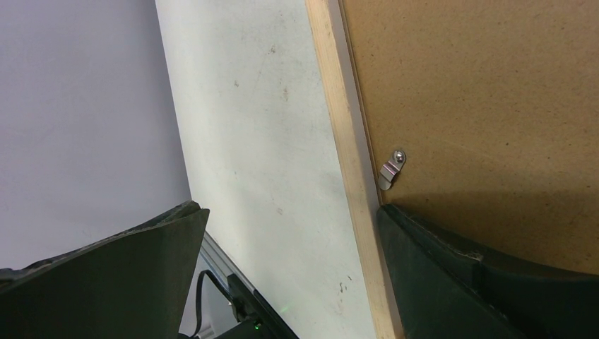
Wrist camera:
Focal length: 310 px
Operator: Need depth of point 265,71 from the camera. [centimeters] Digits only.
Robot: 23
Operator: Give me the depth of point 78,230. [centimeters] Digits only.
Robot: 47
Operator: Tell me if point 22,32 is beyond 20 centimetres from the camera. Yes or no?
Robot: Yes
